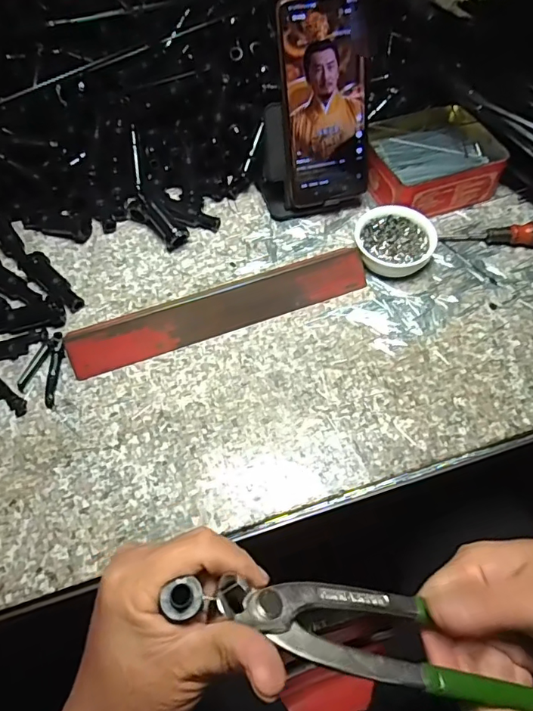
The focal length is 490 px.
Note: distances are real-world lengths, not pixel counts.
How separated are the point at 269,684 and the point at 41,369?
309 mm

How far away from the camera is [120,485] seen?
357 millimetres

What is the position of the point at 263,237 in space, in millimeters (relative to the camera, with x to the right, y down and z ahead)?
(-3, -116, 483)

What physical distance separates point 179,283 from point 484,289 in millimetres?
279

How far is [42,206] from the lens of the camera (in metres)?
0.493

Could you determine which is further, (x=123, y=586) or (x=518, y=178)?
(x=518, y=178)

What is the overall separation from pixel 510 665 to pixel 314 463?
0.161m

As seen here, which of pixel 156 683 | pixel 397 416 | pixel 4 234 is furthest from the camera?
pixel 4 234

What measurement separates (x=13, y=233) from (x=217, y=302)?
0.216m

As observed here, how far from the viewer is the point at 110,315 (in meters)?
0.436

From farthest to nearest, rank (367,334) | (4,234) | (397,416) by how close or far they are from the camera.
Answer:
(4,234), (367,334), (397,416)

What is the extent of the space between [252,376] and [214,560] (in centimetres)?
19.0

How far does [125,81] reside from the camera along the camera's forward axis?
1.617ft

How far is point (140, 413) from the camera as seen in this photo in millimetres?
386

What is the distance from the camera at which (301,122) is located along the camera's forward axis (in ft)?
1.427

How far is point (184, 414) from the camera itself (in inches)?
15.19

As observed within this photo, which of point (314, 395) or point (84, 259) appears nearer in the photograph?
point (314, 395)

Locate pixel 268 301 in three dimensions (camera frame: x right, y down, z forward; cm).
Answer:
(0.1, -4.8, 43.2)

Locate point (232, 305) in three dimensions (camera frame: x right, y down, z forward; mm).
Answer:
(-29, -43, 426)

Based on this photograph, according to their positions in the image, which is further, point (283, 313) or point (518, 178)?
point (518, 178)

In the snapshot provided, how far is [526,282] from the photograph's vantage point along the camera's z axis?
45.0cm

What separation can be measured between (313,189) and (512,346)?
0.752ft

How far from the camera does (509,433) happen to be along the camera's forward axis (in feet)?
1.229
